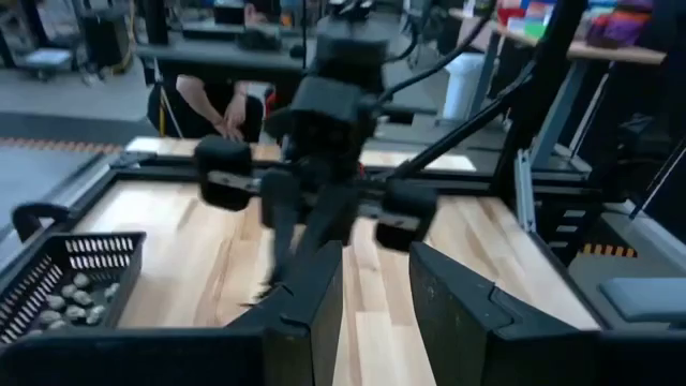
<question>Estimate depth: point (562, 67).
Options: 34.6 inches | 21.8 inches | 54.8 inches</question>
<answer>21.8 inches</answer>
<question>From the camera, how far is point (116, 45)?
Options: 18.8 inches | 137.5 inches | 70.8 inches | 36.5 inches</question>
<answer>137.5 inches</answer>
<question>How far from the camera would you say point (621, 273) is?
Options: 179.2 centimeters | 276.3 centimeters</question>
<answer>179.2 centimeters</answer>
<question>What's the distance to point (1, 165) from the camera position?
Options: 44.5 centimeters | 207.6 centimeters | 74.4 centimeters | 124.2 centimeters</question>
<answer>207.6 centimeters</answer>
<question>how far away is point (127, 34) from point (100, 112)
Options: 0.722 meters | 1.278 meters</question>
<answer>1.278 meters</answer>
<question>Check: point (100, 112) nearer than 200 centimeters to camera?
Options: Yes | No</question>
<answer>No</answer>
